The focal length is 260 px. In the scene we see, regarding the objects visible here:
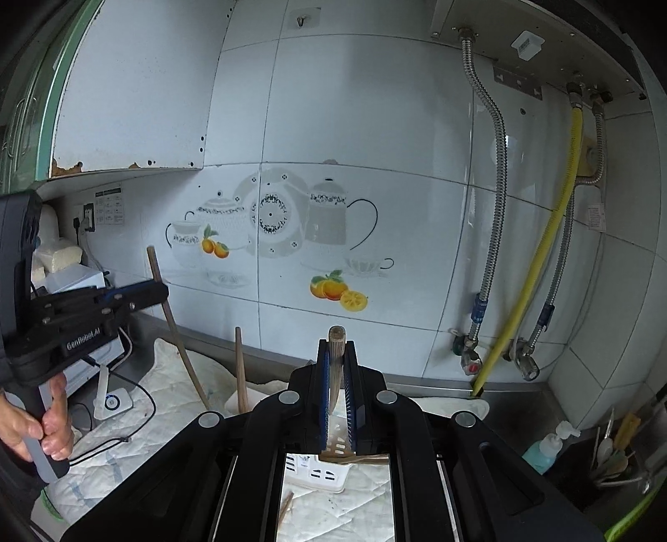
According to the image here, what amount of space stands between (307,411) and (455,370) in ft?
1.499

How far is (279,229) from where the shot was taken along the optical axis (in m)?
0.411

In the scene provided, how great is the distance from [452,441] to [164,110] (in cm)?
46.8

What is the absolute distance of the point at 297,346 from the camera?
1.590 ft

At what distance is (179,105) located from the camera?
0.285 m

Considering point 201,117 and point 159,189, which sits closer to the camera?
point 201,117

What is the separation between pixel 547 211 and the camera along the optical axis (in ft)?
1.011

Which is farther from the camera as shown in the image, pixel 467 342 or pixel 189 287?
pixel 189 287

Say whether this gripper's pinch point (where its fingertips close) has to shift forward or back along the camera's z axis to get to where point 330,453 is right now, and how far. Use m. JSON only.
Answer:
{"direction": "forward", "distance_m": 0.167}

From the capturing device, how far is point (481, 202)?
334 millimetres

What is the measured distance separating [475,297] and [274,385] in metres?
0.405

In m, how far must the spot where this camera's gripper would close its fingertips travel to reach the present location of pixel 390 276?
0.293

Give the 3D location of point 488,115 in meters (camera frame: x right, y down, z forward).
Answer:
(0.244, -0.262, 0.282)

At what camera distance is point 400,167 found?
343 mm

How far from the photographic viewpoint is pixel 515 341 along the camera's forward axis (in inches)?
14.69

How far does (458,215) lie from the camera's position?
35.0 cm

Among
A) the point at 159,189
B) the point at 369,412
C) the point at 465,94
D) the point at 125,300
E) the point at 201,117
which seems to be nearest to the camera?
the point at 369,412

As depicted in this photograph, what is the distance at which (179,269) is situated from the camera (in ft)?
1.577

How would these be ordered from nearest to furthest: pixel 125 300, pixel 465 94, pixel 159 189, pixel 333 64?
pixel 125 300 < pixel 465 94 < pixel 333 64 < pixel 159 189

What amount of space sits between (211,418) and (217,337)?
511 mm

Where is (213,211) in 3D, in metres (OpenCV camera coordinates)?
(-0.217, -0.132, 0.421)

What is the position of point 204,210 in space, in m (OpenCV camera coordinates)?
(-0.239, -0.136, 0.423)

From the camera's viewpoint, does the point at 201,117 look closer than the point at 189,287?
Yes

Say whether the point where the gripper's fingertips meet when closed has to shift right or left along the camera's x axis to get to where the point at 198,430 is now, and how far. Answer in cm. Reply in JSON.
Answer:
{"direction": "left", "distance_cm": 4.0}

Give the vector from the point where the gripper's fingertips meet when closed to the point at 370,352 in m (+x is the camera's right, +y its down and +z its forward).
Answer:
(0.068, 0.090, 0.329)

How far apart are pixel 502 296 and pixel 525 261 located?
7.4 cm
